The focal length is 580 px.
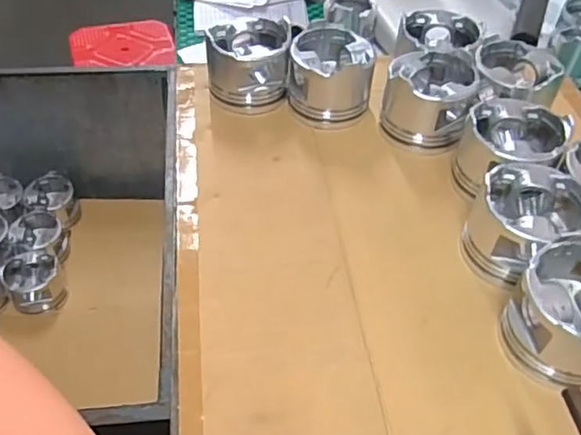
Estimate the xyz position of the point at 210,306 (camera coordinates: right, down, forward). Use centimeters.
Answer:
(-7.6, 8.5, 54.7)

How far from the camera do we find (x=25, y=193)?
129.9cm

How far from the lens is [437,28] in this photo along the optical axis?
805 mm

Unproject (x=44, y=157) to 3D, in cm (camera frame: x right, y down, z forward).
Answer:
(-57.5, -13.7, 136.2)

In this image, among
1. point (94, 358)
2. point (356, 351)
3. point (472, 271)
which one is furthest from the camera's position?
point (94, 358)

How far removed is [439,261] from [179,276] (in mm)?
266

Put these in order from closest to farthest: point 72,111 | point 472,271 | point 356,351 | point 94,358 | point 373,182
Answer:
point 356,351
point 472,271
point 373,182
point 94,358
point 72,111

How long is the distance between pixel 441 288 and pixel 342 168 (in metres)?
0.193

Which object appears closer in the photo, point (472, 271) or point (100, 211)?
point (472, 271)

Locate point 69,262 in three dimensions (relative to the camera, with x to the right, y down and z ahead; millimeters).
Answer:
(-490, 101, 1283)

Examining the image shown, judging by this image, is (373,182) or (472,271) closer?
(472,271)

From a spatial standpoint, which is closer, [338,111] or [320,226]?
[320,226]

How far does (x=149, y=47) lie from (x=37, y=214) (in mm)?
793

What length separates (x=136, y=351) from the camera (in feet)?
3.698

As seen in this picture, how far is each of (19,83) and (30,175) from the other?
0.828 feet

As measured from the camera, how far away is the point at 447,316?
1.808ft

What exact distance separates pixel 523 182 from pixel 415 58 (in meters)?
0.233

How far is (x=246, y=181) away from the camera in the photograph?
66.6 centimetres

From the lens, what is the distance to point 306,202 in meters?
0.648

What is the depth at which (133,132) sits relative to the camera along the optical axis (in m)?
1.358

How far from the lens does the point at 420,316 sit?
550 mm

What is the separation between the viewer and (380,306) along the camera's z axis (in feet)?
1.830

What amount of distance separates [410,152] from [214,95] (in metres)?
0.262
